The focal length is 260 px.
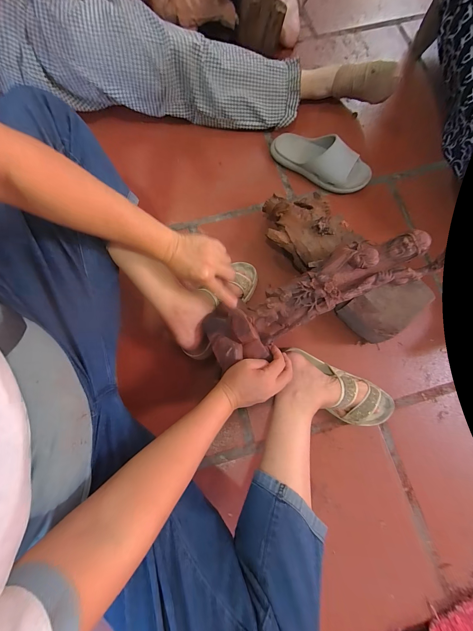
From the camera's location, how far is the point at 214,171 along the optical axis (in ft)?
2.179

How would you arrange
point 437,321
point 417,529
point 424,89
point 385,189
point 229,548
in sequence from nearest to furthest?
point 229,548, point 417,529, point 437,321, point 385,189, point 424,89

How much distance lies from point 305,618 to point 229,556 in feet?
0.317

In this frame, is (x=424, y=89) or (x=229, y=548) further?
(x=424, y=89)

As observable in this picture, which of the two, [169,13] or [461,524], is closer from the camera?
[461,524]

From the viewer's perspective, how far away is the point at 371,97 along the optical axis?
0.650 metres

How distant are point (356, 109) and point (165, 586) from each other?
1.030 meters

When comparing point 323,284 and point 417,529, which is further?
point 417,529

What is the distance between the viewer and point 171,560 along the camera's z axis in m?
0.295

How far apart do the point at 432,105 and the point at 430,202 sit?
0.276 metres

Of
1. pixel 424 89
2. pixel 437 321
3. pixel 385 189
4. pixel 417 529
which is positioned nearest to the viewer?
pixel 417 529

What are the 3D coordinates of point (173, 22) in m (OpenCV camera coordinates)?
(-0.140, -0.656, 0.584)

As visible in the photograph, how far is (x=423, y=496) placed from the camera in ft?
1.612

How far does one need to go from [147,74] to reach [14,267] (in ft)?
1.728

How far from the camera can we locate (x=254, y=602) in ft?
0.935

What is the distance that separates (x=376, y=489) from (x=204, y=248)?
0.540m

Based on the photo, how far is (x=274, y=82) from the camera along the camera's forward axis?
633mm

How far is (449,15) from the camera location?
602mm

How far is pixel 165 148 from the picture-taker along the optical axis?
2.171 feet

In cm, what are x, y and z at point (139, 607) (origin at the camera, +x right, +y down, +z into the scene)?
(-10.4, 31.2, 27.8)

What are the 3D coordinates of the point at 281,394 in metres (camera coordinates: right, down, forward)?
(0.075, 0.132, 0.434)

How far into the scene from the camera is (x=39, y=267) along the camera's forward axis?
0.345 meters

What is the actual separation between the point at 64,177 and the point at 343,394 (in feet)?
1.632
